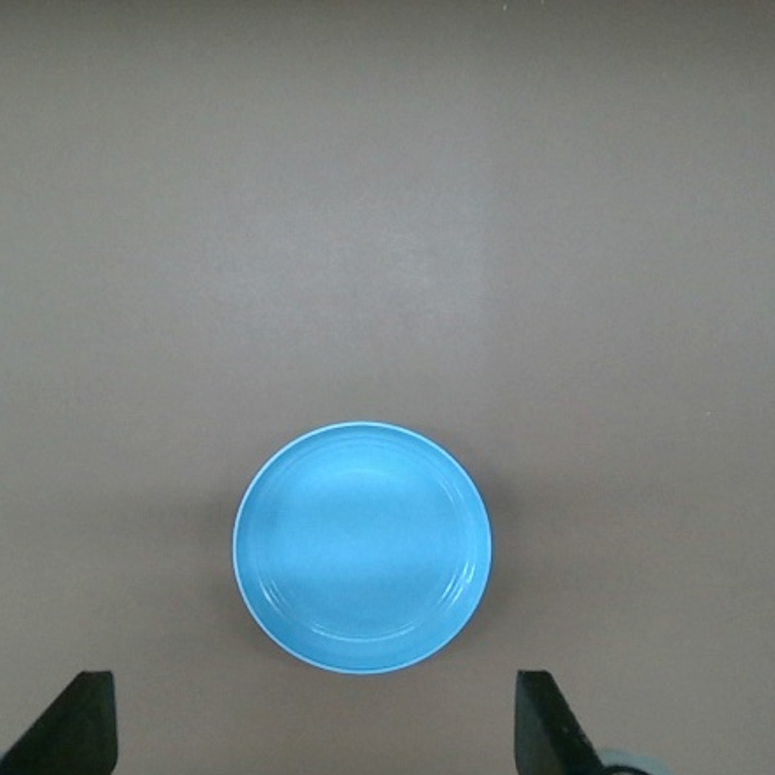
Would moving the gripper 33 in in its pointing direction leave it still before the blue plate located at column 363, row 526?

nope

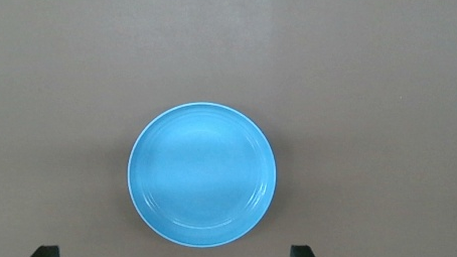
Would moving the gripper 30 in in its pointing direction leave it still before the blue plate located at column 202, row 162?

nope

